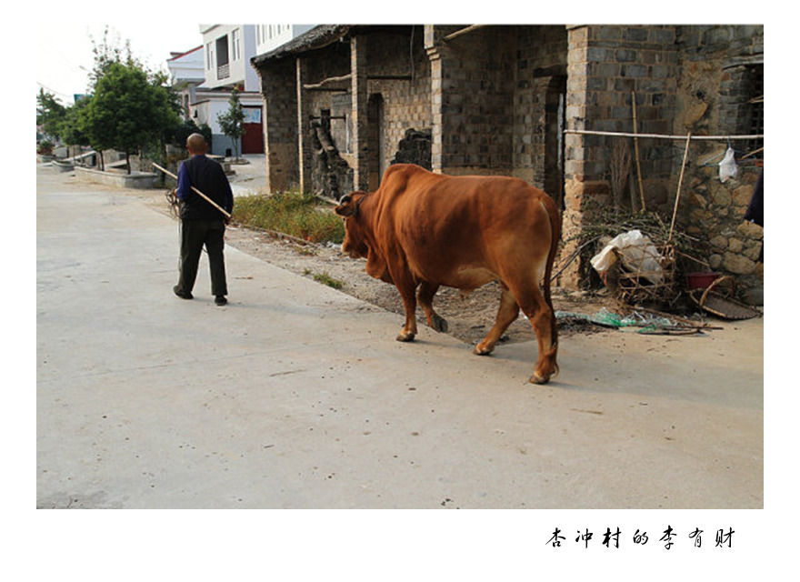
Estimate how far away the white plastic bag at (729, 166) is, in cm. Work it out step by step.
Edge pixels: (729, 145), (729, 180)
Physical size ~ 33.6 cm
Size in the image = 180 - 145 = 35 px
Focal length ~ 710 px
Depth = focal length * physical size / size in the image = 710 * 33.6 / 35 = 681.6 cm
